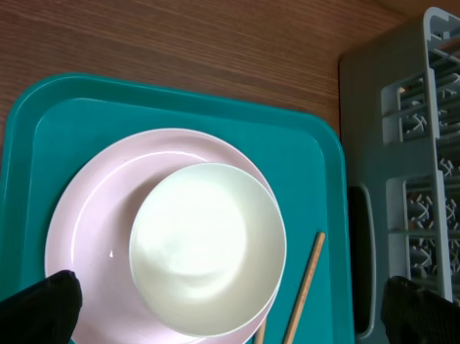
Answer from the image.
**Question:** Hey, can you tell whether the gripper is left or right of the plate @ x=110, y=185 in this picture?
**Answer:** right

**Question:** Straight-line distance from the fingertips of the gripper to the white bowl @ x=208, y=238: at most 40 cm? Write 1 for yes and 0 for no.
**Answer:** 1

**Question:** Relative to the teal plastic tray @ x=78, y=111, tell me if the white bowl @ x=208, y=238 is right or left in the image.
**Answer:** right

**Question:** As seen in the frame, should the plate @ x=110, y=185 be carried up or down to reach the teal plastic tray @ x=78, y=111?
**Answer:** up

